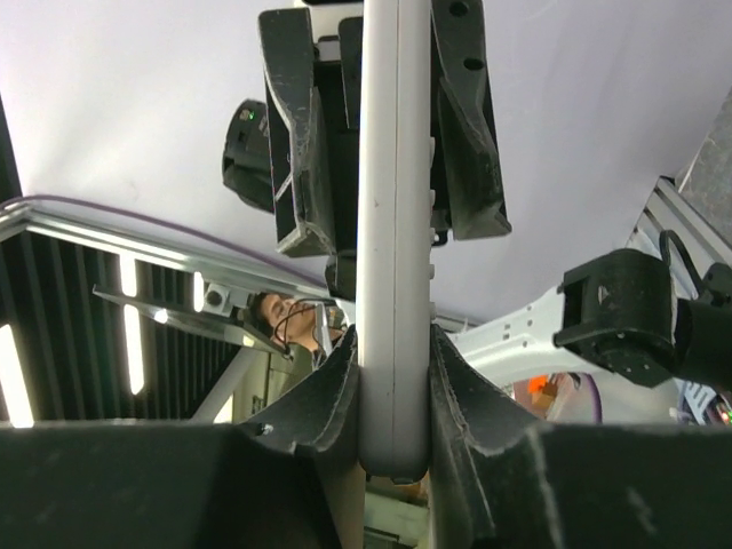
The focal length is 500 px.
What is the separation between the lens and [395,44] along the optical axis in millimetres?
114

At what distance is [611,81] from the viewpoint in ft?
1.829

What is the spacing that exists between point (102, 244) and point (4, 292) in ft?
6.720

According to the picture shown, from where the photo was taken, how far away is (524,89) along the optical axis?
585mm

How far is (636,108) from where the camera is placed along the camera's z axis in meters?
0.564

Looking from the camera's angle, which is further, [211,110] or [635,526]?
[211,110]

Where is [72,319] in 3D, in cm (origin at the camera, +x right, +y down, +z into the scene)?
(-159.6, 24.7, 280.4)

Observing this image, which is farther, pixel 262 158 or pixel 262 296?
pixel 262 296

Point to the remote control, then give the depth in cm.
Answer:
(394,172), 10.9 cm

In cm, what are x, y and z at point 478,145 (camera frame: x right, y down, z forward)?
(3.2, -3.6, 13.6)

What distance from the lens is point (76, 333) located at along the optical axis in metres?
2.846

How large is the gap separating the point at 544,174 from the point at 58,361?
293.0cm

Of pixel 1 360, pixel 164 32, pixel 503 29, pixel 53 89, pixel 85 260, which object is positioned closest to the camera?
pixel 503 29

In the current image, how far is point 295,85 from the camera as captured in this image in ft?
0.583

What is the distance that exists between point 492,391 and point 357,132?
150mm

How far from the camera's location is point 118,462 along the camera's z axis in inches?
1.32

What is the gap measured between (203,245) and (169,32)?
30.5 centimetres

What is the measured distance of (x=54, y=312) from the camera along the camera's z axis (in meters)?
2.701
